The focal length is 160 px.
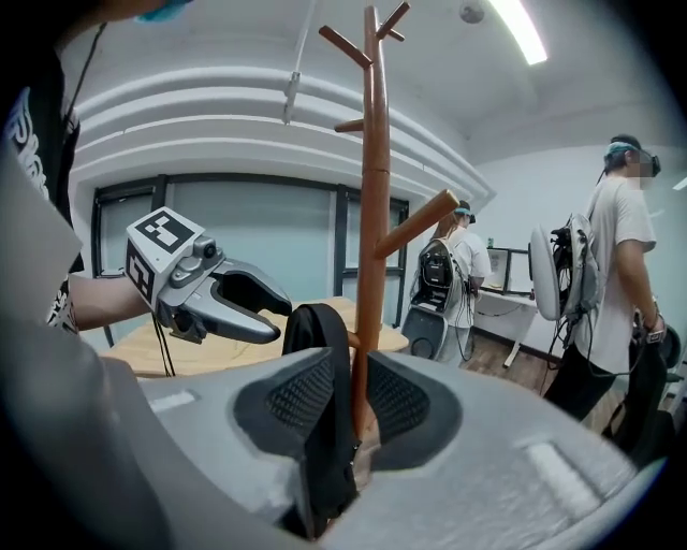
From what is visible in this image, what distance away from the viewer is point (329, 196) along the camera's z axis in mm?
1571

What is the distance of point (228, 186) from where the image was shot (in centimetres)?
115.5

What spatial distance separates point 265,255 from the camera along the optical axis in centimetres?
140.8

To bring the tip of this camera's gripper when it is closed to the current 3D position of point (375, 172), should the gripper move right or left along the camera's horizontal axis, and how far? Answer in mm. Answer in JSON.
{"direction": "right", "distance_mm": 39}

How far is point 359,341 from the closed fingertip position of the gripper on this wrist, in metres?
0.090

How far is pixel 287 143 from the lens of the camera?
39.48 inches

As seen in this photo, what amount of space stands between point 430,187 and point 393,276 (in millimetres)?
1231

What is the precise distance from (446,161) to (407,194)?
55.6 cm

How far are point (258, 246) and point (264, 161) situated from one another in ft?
2.375

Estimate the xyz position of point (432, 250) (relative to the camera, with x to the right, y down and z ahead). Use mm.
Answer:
(556, -142, 980)

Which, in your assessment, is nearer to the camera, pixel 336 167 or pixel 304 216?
pixel 336 167

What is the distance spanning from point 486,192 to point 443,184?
2.457ft

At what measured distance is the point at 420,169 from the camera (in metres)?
1.435

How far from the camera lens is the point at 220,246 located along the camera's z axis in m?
1.222

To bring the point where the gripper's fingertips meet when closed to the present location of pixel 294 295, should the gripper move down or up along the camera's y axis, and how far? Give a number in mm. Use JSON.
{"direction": "down", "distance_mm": 182}

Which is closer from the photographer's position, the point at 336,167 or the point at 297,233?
the point at 336,167

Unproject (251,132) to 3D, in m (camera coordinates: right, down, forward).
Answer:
(-0.674, -0.993, 0.837)

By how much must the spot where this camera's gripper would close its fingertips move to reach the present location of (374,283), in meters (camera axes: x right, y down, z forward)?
(0.038, -0.041, 0.074)

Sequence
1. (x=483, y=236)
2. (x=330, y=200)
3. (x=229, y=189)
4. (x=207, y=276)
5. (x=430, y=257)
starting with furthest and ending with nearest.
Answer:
(x=483, y=236) → (x=330, y=200) → (x=229, y=189) → (x=430, y=257) → (x=207, y=276)

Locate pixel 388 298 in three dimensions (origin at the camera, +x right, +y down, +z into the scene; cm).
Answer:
(54.0, 33.3, 206.8)

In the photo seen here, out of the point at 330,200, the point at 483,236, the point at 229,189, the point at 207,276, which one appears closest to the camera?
the point at 207,276

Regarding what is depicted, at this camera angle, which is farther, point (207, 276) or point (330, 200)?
point (330, 200)

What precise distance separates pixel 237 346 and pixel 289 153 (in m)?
1.309

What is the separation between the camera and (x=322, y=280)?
168.7cm

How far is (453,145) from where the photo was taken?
172.4cm

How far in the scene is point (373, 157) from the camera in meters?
0.163

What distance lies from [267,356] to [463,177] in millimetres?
2360
